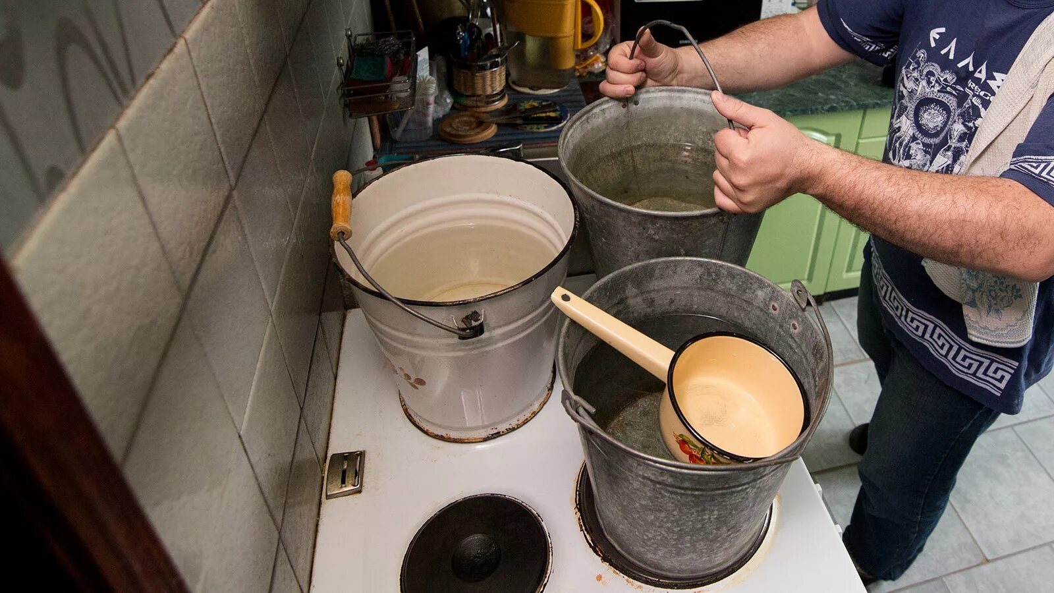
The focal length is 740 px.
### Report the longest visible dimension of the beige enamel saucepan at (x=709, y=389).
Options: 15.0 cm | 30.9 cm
30.9 cm

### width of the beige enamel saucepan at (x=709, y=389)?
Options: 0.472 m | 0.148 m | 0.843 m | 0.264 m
0.148 m

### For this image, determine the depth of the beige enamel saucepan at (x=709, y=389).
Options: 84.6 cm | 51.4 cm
84.6 cm

